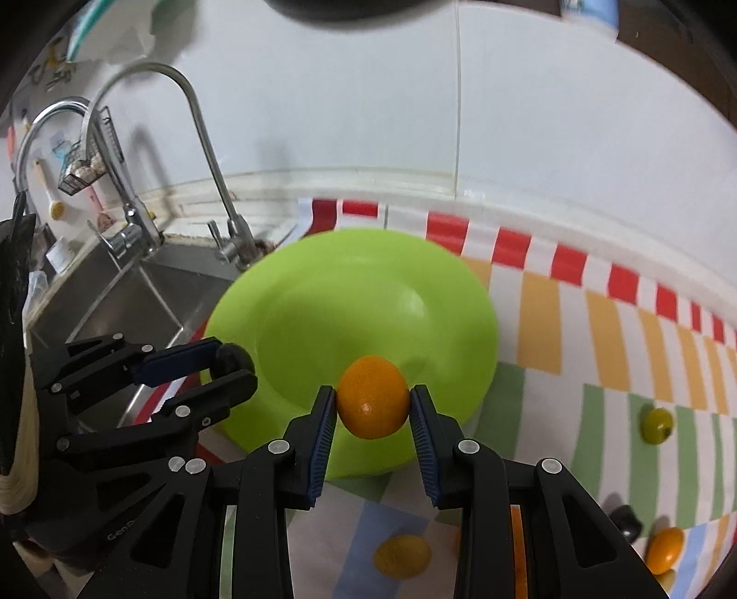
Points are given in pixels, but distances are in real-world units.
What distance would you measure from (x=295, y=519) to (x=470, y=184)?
0.311 metres

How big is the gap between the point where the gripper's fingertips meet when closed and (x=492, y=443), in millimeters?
84

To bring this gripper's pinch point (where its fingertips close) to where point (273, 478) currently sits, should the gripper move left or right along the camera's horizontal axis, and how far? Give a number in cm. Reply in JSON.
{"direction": "left", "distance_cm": 2.8}

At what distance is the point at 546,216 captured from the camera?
0.230 m

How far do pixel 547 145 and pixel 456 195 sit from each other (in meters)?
0.108

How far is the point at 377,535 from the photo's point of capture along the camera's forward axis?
0.396 ft

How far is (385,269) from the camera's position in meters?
0.242

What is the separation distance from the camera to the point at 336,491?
13.9 centimetres

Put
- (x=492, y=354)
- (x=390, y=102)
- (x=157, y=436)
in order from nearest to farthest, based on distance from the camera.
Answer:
(x=157, y=436), (x=492, y=354), (x=390, y=102)

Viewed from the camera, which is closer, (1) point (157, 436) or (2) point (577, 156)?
(1) point (157, 436)

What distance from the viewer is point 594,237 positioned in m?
0.213

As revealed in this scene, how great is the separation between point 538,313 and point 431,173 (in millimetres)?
169

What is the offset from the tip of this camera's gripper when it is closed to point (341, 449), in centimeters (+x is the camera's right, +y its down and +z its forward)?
(-1.8, 3.6, 1.4)

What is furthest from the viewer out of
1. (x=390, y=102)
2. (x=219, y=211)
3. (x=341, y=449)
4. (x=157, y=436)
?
(x=219, y=211)

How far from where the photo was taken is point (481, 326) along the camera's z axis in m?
0.184

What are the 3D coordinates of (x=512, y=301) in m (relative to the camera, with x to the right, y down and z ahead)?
(0.118, -0.013, 0.220)

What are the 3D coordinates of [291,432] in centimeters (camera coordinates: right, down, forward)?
(-2.8, 3.9, 8.9)

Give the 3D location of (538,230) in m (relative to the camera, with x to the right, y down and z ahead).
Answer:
(0.165, -0.086, 0.238)

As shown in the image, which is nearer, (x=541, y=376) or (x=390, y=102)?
(x=541, y=376)

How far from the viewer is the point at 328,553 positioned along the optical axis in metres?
0.114

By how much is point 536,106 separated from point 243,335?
31.3 centimetres

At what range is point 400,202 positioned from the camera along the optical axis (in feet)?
0.913

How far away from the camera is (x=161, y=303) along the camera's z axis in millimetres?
293

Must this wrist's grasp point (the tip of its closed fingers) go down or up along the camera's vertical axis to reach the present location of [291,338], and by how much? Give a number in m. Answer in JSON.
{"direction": "up", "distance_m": 0.020}

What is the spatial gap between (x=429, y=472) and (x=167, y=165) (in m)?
0.575

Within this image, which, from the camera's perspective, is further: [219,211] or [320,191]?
[219,211]

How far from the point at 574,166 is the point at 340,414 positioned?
0.280 metres
